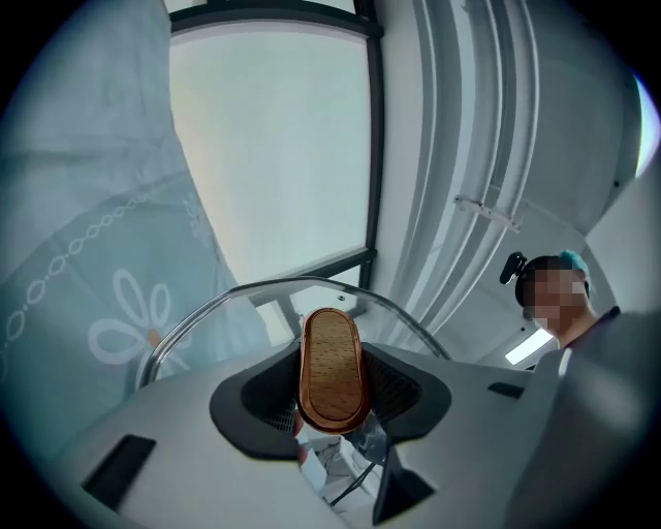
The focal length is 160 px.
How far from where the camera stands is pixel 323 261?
1272mm

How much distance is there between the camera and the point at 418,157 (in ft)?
2.340

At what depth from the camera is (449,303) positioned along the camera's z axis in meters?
1.073

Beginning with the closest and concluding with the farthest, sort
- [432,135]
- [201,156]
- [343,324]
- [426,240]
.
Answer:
1. [343,324]
2. [201,156]
3. [432,135]
4. [426,240]

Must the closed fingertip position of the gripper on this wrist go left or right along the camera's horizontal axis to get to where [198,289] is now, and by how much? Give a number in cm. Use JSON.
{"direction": "left", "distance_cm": 28.0}

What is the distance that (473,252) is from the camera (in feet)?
2.680

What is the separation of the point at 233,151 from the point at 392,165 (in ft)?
3.067

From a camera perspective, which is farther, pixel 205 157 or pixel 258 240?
pixel 258 240

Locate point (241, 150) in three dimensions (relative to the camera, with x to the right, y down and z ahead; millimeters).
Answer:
(-442, -565, 609)

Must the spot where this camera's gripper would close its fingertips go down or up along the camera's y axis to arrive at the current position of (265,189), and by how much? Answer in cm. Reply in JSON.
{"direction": "up", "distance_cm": 46.7}

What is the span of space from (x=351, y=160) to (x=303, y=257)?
2.488 ft

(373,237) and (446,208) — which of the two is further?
(373,237)

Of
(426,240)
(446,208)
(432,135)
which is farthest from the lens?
(426,240)

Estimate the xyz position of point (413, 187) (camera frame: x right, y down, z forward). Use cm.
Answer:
(50.1, -46.5, 82.6)

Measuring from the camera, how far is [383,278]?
4.604 ft

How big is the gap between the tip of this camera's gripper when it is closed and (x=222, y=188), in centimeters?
90.6

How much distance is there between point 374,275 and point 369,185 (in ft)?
2.756

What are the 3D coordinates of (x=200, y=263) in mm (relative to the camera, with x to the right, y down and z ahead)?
(-314, -1, 315)

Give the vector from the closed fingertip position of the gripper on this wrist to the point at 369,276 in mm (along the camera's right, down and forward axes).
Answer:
(384, 69, 1452)

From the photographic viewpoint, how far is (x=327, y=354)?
0.091 metres

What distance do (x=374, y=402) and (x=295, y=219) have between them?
997 millimetres

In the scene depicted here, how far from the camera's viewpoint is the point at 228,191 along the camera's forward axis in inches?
27.12

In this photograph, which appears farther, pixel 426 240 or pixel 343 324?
pixel 426 240

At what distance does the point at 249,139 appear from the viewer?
0.599m

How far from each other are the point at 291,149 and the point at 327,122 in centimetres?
26.9

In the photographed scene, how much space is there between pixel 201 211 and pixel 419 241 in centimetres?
136.3

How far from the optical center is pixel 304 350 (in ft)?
0.300
